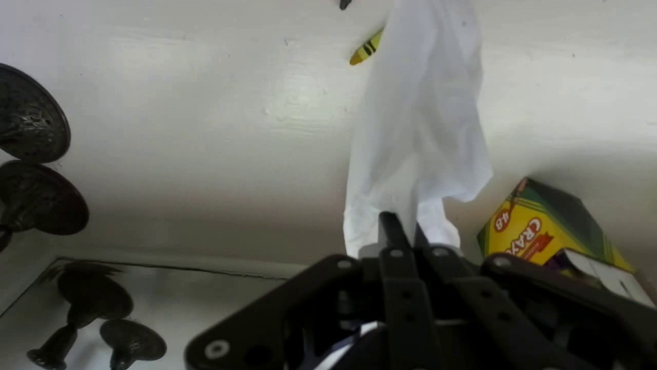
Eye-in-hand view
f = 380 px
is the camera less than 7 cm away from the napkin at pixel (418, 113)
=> Nope.
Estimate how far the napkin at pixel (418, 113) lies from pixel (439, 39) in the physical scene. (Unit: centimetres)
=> Approximately 2.8 cm.
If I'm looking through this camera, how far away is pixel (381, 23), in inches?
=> Approximately 10.3 in.
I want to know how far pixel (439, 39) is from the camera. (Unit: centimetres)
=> Approximately 14.1 cm.
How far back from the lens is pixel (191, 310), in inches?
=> Approximately 18.7 in.
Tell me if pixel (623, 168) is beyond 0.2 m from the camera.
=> Yep.
